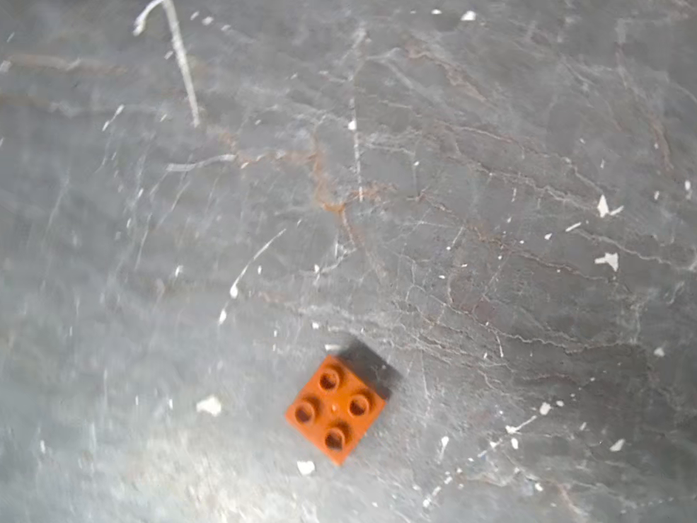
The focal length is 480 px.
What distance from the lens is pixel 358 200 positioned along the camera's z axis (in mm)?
236

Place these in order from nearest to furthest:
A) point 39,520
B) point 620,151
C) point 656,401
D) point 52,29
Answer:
point 656,401 → point 620,151 → point 39,520 → point 52,29

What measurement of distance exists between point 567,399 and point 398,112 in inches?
5.98

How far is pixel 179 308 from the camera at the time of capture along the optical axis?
24.4cm

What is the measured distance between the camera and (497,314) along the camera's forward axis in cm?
21.4

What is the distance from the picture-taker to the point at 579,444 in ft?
0.64

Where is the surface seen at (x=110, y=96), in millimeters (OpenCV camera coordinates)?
(-111, -73, 269)

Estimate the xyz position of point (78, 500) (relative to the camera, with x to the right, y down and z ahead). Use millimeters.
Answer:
(-120, 103, 237)

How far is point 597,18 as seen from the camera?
9.00 inches

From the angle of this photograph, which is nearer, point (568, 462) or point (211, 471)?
point (568, 462)

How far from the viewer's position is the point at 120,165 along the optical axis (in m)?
0.26

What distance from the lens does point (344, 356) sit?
22.4 centimetres

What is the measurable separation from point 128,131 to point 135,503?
16.4 cm

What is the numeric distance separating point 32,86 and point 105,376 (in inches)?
5.48

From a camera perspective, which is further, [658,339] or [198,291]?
[198,291]

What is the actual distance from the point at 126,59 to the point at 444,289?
0.621 ft

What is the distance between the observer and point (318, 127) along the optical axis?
246 mm

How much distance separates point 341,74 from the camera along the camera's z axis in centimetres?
24.9

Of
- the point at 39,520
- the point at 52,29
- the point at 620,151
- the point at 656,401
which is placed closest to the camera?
the point at 656,401

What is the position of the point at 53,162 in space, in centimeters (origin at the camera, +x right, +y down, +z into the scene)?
(-13.8, -4.3, 26.9)

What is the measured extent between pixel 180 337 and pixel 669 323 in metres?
0.23

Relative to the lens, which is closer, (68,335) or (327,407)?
(327,407)
